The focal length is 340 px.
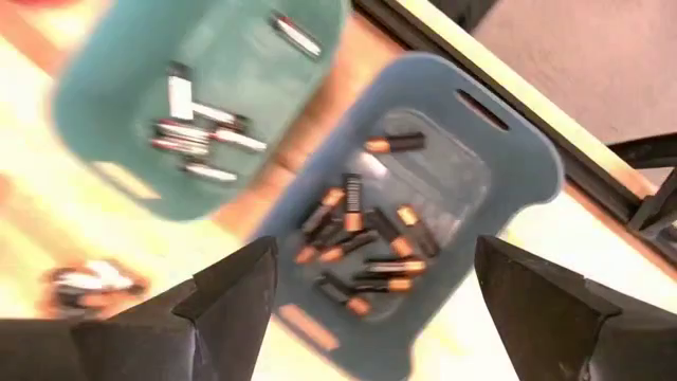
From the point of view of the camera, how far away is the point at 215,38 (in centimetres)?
29.9

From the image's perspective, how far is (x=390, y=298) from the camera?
0.957 feet

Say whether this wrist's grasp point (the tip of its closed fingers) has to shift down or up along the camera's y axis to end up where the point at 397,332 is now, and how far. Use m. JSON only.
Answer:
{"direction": "down", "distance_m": 0.091}

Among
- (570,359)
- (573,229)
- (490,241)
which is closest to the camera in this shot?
(570,359)

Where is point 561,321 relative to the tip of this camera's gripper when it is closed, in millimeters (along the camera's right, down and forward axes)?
(34, 7, -40)

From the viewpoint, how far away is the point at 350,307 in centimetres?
29.4

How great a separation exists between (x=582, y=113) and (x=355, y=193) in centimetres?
111.3

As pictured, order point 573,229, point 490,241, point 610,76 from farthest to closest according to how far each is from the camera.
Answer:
point 610,76 → point 573,229 → point 490,241

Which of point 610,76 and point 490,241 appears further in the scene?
point 610,76

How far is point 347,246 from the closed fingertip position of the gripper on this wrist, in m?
0.183

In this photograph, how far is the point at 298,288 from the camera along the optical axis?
29.5 centimetres

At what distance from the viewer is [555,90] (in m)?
1.075

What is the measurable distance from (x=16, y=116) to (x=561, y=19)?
4.395 ft

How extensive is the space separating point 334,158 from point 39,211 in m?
0.273

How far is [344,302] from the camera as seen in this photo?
0.963ft

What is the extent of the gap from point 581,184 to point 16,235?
0.496 m

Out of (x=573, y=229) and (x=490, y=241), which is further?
(x=573, y=229)

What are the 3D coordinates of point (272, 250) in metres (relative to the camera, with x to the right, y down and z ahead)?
(-0.020, 0.016, 0.097)

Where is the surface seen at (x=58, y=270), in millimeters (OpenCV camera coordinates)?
(-257, 68, 306)

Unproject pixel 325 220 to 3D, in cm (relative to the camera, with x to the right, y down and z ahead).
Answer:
(-1.5, 2.2, 28.7)

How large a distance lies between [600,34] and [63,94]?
54.22 inches

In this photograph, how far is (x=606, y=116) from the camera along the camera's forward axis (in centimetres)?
107.0

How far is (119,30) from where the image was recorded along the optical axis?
249 millimetres

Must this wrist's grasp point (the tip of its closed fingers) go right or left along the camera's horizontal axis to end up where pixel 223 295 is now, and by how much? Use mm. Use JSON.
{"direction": "left", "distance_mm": 35}

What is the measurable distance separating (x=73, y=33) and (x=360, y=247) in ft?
1.051

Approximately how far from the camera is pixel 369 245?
293mm

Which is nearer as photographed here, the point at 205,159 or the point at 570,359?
the point at 570,359
